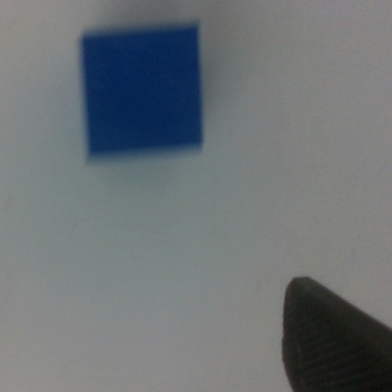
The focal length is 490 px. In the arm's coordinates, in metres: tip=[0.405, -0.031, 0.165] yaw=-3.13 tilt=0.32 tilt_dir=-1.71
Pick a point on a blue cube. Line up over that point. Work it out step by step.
Blue cube: at (139, 89)
Where the gripper would land: (120, 233)
Error right in the image ≈ 0.009 m
Error up in the image ≈ 0.066 m
Image right, in the arm's axes = (cos(yaw), sin(yaw)) = (cos(-3.13), sin(-3.13)) = (-1.000, -0.012)
Image up, in the arm's axes = (-sin(yaw), cos(yaw)) = (0.012, -1.000)
Move = error right × image right + error up × image up = 0.009 × (-1.000, -0.012) + 0.066 × (0.012, -1.000) = (-0.008, -0.066) m
Goal = tip + move = (0.405, -0.031) + (-0.008, -0.066) = (0.397, -0.097) m
Distance to move = √((-0.008)² + (-0.066)²) = 0.066 m
Lined up before moving (within 0.02 m)? 0.066 ≥ 0.02, so no
